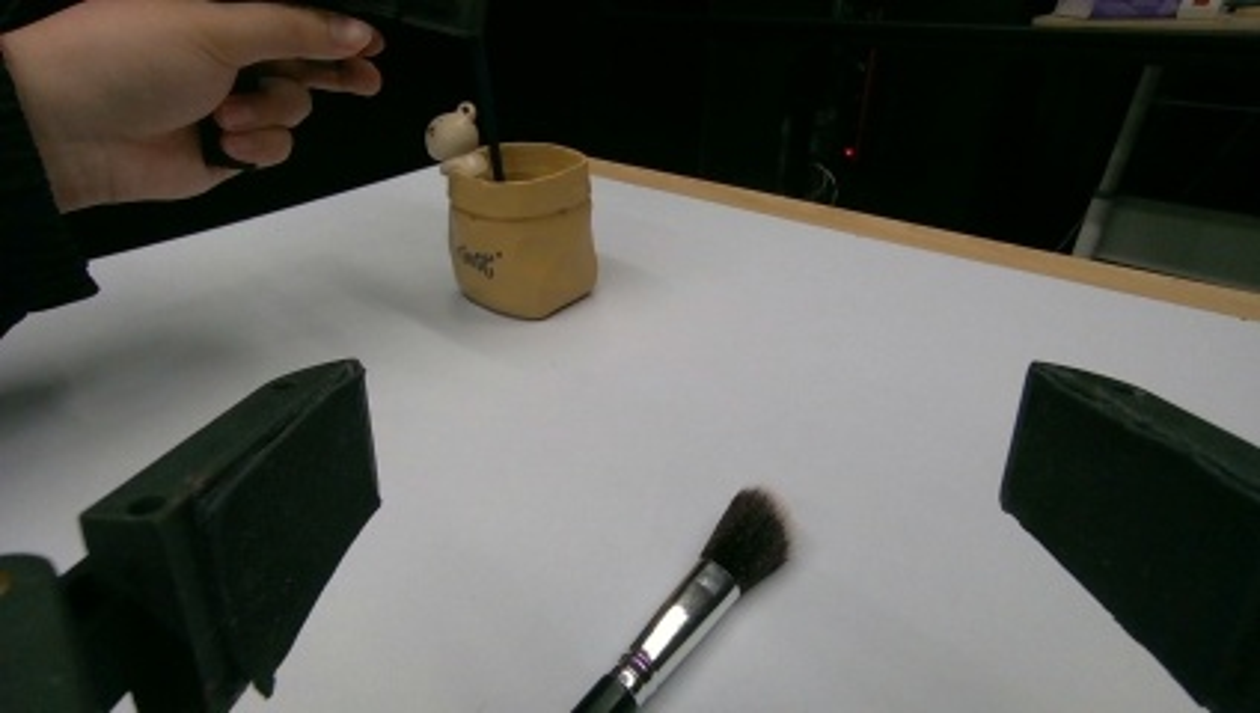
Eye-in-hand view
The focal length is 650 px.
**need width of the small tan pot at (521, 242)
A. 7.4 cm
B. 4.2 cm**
A

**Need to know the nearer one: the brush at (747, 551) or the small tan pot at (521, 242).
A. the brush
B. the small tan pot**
A

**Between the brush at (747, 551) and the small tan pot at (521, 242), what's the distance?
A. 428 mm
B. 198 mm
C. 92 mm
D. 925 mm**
B

